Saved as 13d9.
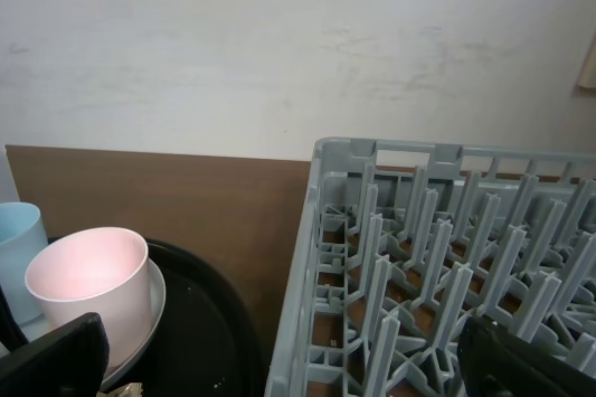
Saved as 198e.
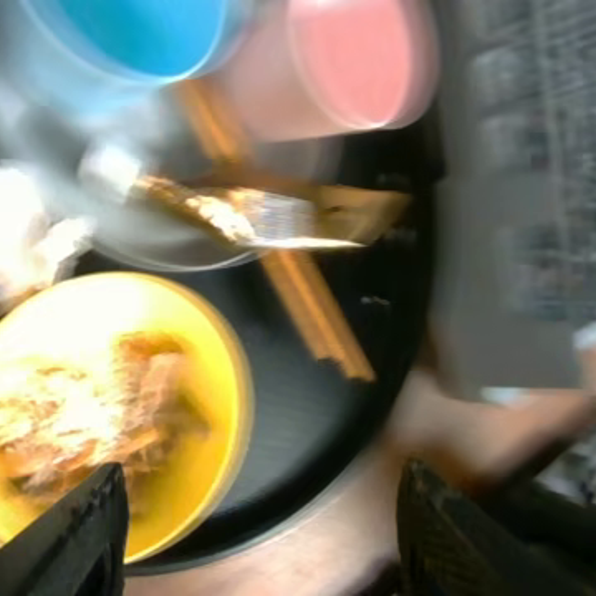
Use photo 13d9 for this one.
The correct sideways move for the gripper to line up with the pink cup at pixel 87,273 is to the left.
